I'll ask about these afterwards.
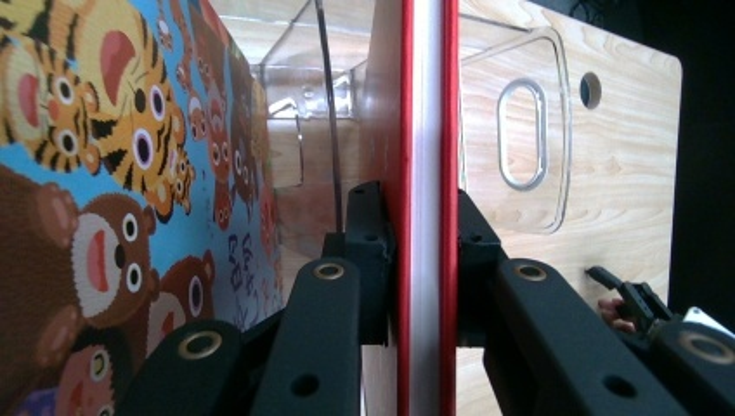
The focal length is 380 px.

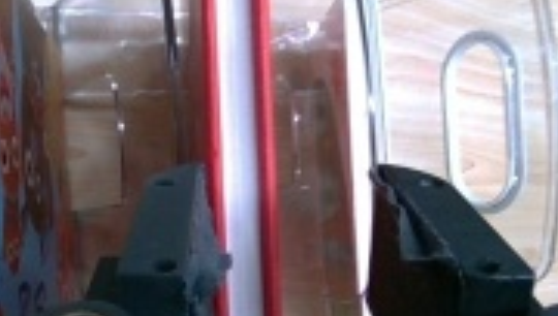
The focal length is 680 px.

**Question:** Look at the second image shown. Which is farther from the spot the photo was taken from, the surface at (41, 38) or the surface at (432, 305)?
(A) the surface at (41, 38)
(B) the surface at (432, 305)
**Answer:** A

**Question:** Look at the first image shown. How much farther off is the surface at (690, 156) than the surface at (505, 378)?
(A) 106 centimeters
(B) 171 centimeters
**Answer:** A

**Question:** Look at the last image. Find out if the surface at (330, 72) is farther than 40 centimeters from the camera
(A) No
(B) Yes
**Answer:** A

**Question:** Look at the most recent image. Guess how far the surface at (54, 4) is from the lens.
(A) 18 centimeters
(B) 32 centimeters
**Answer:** B

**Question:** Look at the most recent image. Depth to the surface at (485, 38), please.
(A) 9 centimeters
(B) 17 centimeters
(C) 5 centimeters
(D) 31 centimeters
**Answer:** D

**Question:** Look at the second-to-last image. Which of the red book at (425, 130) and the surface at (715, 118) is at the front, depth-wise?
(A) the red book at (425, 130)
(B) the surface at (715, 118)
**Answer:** A

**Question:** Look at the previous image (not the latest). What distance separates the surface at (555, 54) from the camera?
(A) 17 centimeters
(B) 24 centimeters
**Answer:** B

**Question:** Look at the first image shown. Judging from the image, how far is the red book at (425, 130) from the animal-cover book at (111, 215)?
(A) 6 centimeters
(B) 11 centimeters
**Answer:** A

